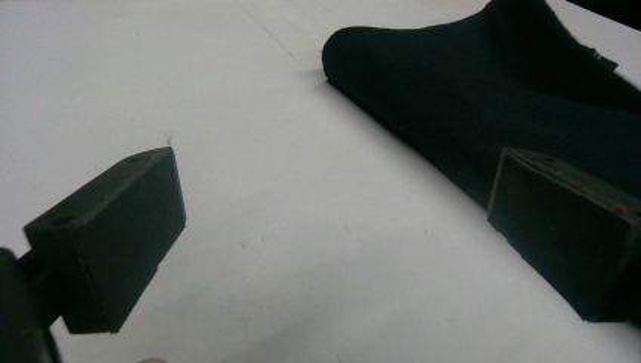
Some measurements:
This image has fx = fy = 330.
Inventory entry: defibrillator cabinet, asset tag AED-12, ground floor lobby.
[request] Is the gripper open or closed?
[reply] Open
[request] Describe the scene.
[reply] A gripper with two dark, blocky fingers is held over a pale, slightly marked surface. A dark piece of fabric lies on the right side, partly behind the right finger. A small part of a tan, rounded item shows at the bottom edge.
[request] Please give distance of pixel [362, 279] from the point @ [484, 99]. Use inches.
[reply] Around 6.9 inches.
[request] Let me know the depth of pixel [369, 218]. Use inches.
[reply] Roughly 6.8 inches.
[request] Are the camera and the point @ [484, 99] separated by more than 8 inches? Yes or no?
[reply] yes
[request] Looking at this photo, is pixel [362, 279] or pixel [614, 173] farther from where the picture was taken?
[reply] That's pixel [614, 173].
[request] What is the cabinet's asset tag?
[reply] AED-12
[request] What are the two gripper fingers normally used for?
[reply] They are used to grasp and hold objects.
